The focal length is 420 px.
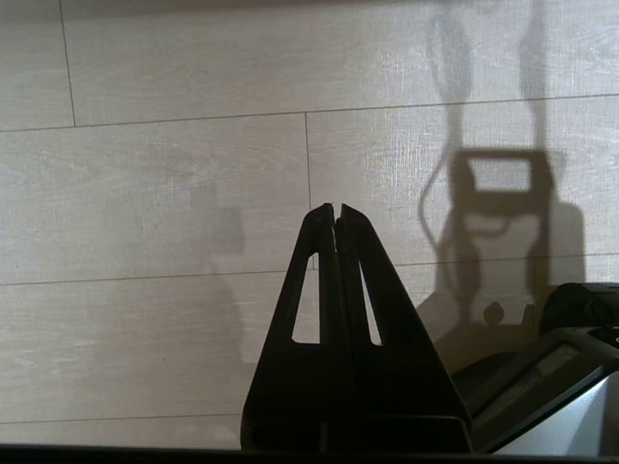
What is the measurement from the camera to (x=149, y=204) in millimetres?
528

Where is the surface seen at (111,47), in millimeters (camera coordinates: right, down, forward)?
(-240, -223, 500)

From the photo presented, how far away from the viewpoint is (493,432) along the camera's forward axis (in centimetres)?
33.3

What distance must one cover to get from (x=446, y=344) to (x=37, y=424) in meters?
0.578

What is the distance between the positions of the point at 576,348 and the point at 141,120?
0.512 metres

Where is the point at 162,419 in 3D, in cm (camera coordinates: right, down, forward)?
(-20.4, 26.0, 56.9)

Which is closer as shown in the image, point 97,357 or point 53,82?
point 53,82

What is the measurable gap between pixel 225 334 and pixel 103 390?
0.191 meters

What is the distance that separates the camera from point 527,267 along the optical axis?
0.543 m

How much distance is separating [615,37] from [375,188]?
32.7 cm

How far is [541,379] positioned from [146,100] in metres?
0.507

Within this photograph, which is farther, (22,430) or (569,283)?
(22,430)

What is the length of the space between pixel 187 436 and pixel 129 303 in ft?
0.663

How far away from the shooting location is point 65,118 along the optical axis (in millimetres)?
512

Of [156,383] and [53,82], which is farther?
[156,383]

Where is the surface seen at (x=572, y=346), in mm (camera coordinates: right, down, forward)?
(214, 93, 344)

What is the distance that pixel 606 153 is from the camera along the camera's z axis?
522mm

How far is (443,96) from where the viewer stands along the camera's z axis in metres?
0.510

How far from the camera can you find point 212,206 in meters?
0.529

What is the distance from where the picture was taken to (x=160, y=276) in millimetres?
541

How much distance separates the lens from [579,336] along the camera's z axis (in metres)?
0.350
